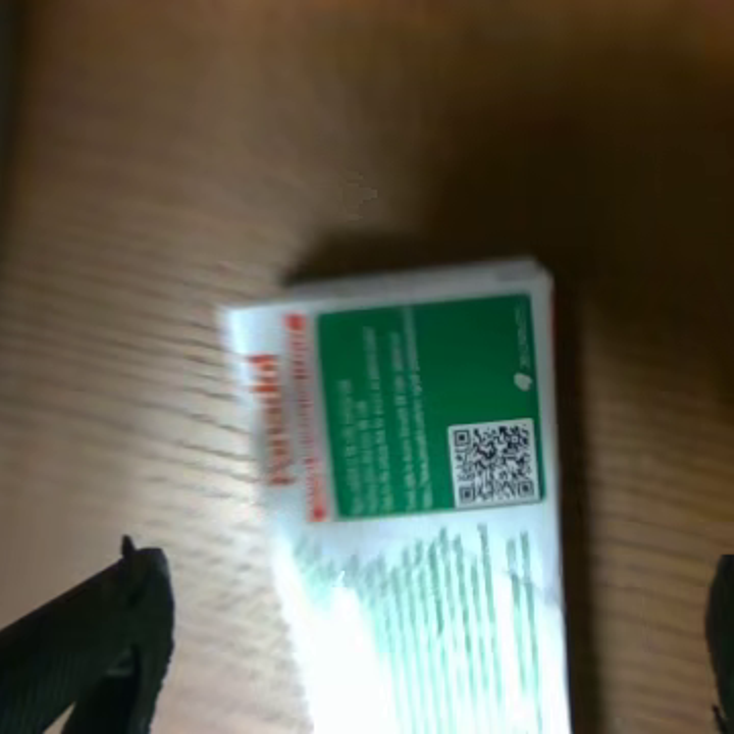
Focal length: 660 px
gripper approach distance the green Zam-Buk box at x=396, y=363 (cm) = 2.1
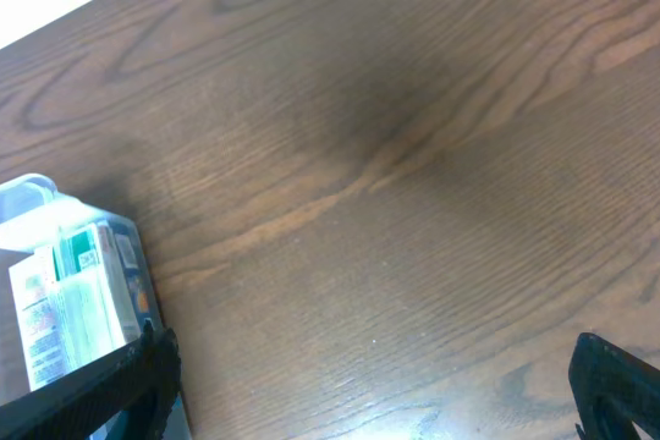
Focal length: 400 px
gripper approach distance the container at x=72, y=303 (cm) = 17.8
